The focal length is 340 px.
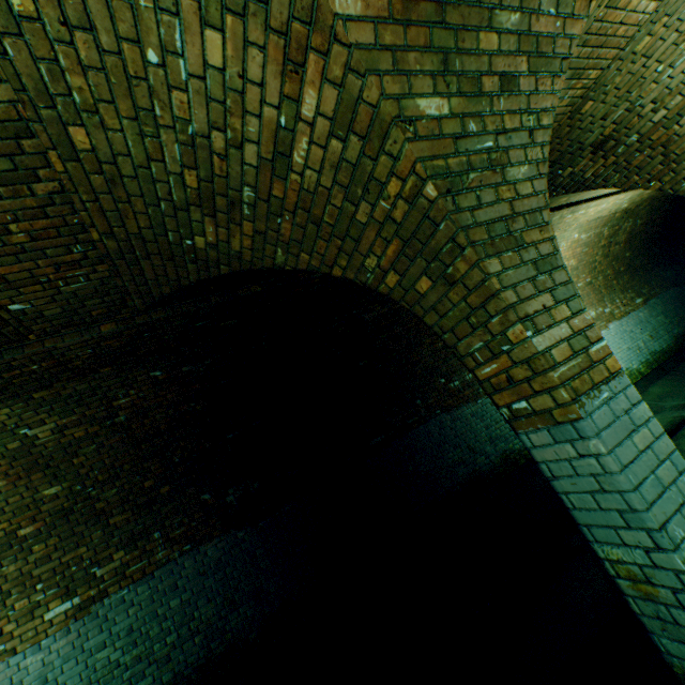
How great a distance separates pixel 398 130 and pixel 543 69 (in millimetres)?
1144

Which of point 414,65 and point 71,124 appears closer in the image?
point 414,65

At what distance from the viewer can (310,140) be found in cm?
184

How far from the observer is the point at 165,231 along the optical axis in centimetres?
264

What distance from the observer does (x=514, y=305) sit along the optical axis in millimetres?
1790

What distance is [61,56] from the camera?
1576 millimetres

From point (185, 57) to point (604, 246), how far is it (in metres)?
11.9

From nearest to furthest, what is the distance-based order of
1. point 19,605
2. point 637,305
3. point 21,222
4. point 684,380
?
point 21,222 → point 19,605 → point 684,380 → point 637,305

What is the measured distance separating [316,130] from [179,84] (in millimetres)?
708

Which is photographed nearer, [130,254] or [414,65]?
[414,65]

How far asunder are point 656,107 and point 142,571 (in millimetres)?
8848

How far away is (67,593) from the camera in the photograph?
452 centimetres

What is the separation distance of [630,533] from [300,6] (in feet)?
9.14

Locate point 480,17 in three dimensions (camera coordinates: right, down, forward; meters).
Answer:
(0.68, -1.61, 1.70)

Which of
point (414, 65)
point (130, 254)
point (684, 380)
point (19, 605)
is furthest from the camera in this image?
point (684, 380)

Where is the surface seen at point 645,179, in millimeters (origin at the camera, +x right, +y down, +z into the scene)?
(4108, -2210, 4637)

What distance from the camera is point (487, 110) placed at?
6.06ft

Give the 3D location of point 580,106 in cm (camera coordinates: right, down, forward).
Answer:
(274, -271, 394)

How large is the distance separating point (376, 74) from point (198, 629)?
6.48 metres

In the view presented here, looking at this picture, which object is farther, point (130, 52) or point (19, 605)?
point (19, 605)

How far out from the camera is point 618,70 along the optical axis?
143 inches

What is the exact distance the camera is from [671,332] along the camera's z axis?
10477 mm

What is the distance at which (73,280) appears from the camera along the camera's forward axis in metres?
2.84
